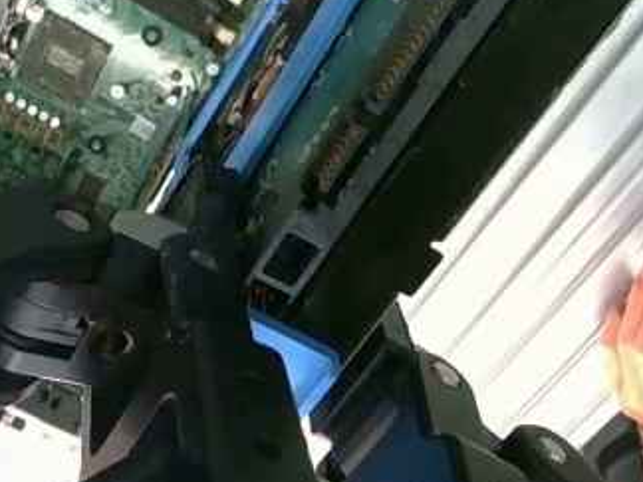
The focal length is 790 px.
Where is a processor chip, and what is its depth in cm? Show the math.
Location: (64, 56)
Opposite edges: (28, 41), (97, 75)
Size in pixels = √((97 − 28)² + (75 − 41)²) = 77 px
Actual size ≈ 4.3 cm
Distance = focal length × actual size ÷ size in pixels = 790 × 4.3 ÷ 77 = 44.1 cm
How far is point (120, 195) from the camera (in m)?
0.49
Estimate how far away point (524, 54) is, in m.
0.11
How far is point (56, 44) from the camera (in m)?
0.45
